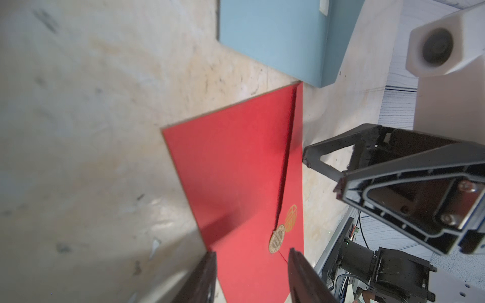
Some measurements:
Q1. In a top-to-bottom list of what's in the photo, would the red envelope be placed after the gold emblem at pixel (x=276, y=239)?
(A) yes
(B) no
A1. B

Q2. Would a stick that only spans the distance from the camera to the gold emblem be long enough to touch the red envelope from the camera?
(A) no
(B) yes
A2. B

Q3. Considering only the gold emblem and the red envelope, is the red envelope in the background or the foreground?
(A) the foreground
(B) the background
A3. A

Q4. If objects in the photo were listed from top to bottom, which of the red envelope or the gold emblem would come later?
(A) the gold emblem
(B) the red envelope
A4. A

